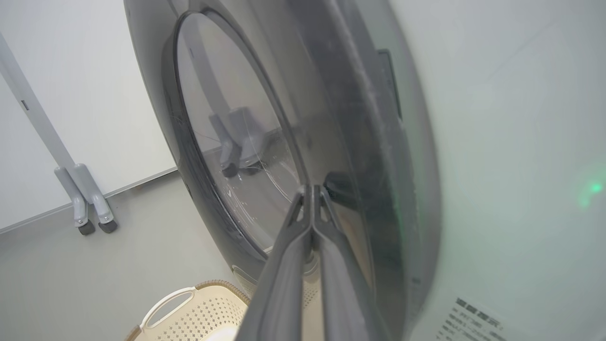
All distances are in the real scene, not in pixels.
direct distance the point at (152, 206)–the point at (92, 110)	431 mm
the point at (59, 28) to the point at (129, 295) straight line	895 mm
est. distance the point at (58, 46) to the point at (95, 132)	316 mm
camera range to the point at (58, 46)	755 mm
